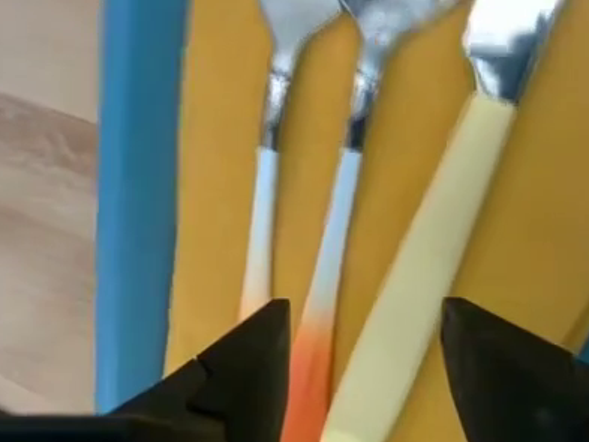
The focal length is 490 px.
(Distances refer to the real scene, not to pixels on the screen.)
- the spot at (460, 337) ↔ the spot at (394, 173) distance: 0.043 metres
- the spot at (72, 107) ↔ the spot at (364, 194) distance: 0.107 metres
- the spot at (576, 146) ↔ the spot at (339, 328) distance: 0.075 metres
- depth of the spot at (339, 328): 0.136 metres
